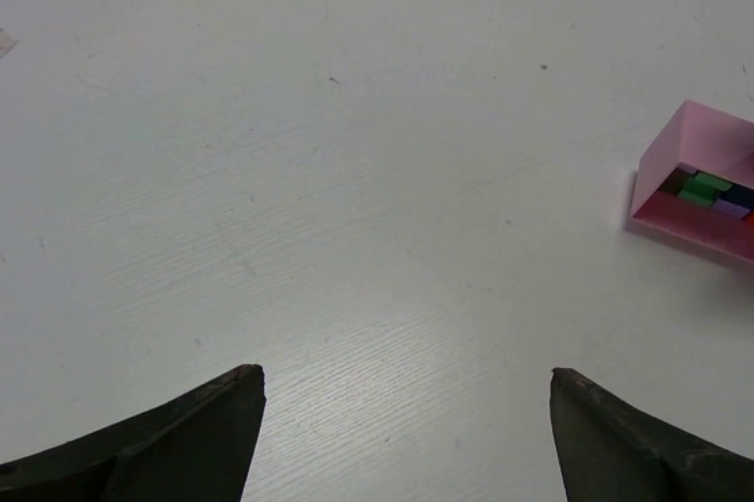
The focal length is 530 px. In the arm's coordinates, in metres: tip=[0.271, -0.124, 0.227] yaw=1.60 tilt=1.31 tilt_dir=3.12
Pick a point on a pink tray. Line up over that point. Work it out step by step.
Pink tray: pixel (705, 138)
Going straight down, the gripper lands at: (352, 478)
Offset right in the image ≈ 0.246 m
Offset up in the image ≈ 0.242 m
Image right, in the arm's axes = (cos(yaw), sin(yaw)) = (cos(1.60), sin(1.60)) = (-0.029, 1.000)
Image up, in the arm's axes = (-sin(yaw), cos(yaw)) = (-1.000, -0.029)
Move = offset right * image right + offset up * image up = 0.246 * (-0.029, 1.000) + 0.242 * (-1.000, -0.029) = (-0.249, 0.239) m
New position = tip + move = (0.271, -0.124) + (-0.249, 0.239) = (0.022, 0.115) m
Distance to move = sqrt((-0.249)^2 + 0.239^2) = 0.345 m
Already lined up (within 0.02 m)? 0.345 >= 0.02, so no
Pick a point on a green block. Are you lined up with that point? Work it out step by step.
Green block: pixel (699, 192)
Going straight down, the gripper lands at: (352, 478)
Offset right in the image ≈ 0.264 m
Offset up in the image ≈ 0.223 m
Image right, in the arm's axes = (cos(yaw), sin(yaw)) = (cos(1.60), sin(1.60)) = (-0.029, 1.000)
Image up, in the arm's axes = (-sin(yaw), cos(yaw)) = (-1.000, -0.029)
Move = offset right * image right + offset up * image up = 0.264 * (-0.029, 1.000) + 0.223 * (-1.000, -0.029) = (-0.231, 0.258) m
New position = tip + move = (0.271, -0.124) + (-0.231, 0.258) = (0.040, 0.134) m
Distance to move = sqrt((-0.231)^2 + 0.258^2) = 0.346 m
Lined up (within 0.02 m)? 0.346 >= 0.02, so no
